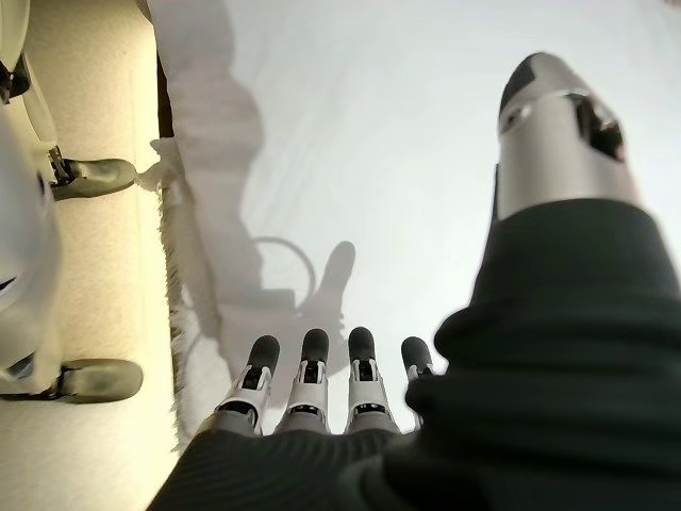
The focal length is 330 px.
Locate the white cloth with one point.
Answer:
(404, 160)

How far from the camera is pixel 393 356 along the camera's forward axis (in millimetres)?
225

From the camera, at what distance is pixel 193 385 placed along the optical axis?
0.286 meters

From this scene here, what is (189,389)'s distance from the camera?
0.938ft
